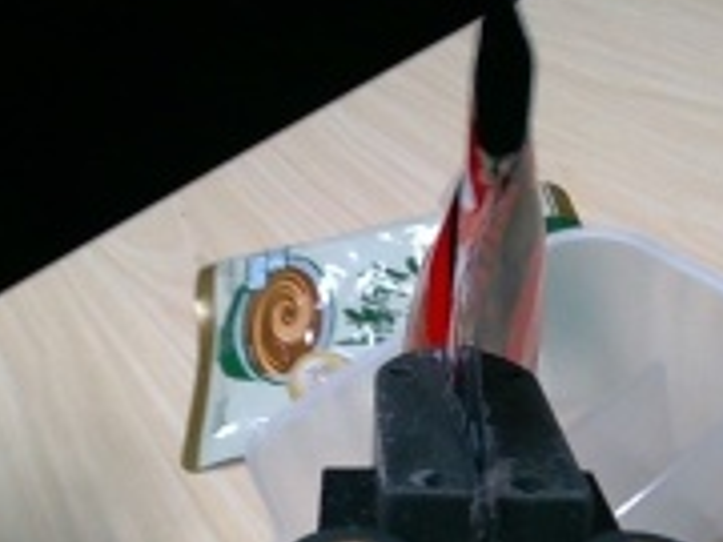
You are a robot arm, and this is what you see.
Q: From where this photo was taken, how far away is the surface at (82, 399)?
1: 0.394 m
2: 0.098 m
3: 0.197 m
A: 1
Q: Is the surface at (596, 307) set back farther from the camera than the surface at (399, 519)?
1: No
2: Yes
A: 2
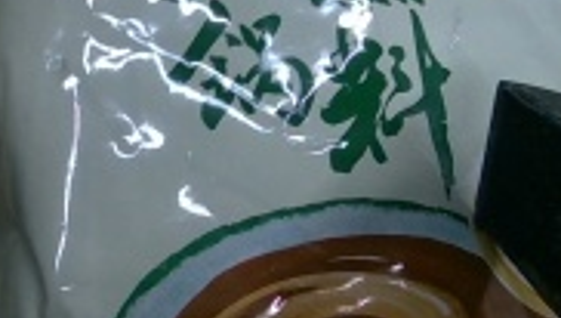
Q: From where this photo was taken, how far away is the surface at (158, 10)?
1: 0.066 m
2: 0.175 m
3: 0.040 m
4: 0.107 m
A: 4
Q: Is the surface at (547, 211) set back farther from the camera than the surface at (457, 165)?
1: No
2: Yes
A: 1
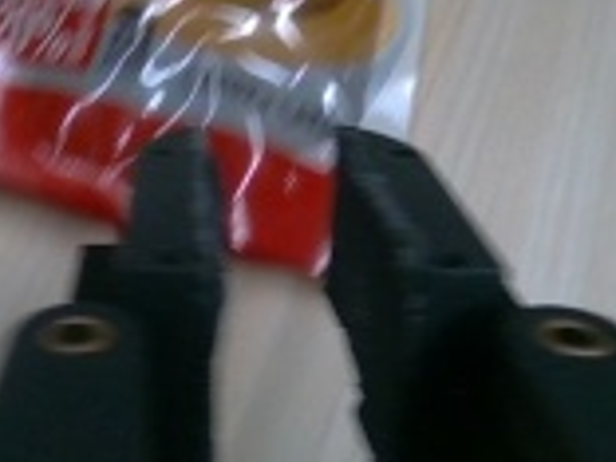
Q: From where this photo was taken, how far away is the surface at (45, 1)?
1: 0.035 m
2: 0.154 m
3: 0.074 m
A: 2
Q: Is the surface at (408, 270) set back farther from the camera than the surface at (65, 258)?
1: No
2: Yes
A: 1
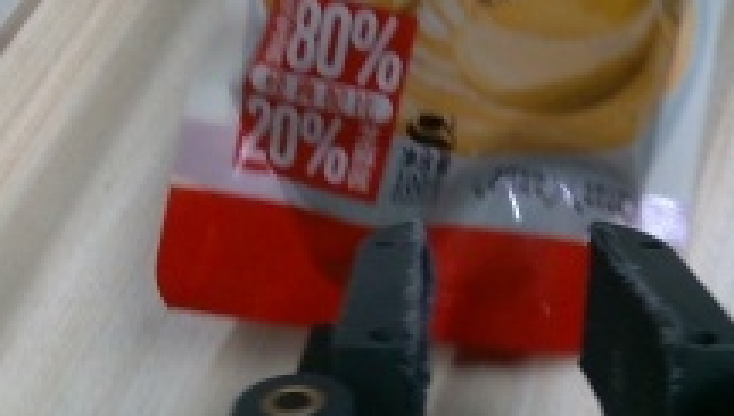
Q: From where this photo was taken, how far away is the surface at (254, 281)?
1: 0.128 m
2: 0.201 m
A: 1
Q: Is the surface at (128, 315) set back farther from the camera than the surface at (595, 342)?
1: Yes
2: No
A: 1
